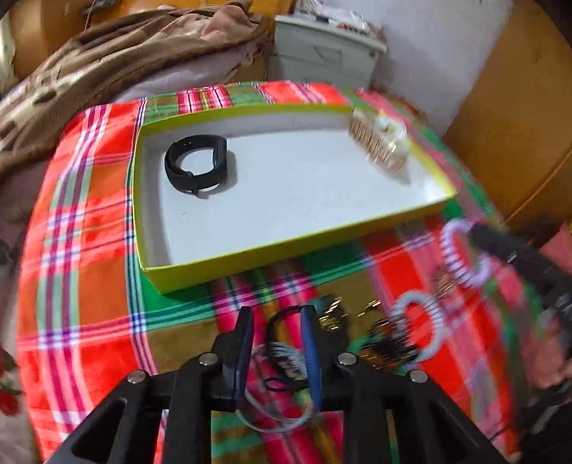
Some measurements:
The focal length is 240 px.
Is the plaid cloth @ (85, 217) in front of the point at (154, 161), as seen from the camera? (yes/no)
yes
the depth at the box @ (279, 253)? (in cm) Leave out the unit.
14.3
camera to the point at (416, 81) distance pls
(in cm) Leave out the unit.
97.2
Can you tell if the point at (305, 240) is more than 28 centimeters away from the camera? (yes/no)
no
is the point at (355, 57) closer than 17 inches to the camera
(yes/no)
no
